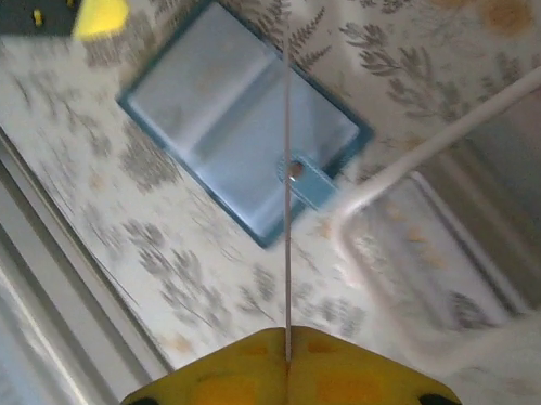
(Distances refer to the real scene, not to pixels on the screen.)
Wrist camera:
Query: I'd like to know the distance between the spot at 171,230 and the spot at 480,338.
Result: Somewhere around 20.1 centimetres.
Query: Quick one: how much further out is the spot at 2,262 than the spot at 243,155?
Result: Roughly 4.7 centimetres farther from the camera.
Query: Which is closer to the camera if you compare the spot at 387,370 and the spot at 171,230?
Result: The spot at 387,370, I think.
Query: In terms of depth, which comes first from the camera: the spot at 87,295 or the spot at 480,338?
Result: The spot at 480,338 sits closer.
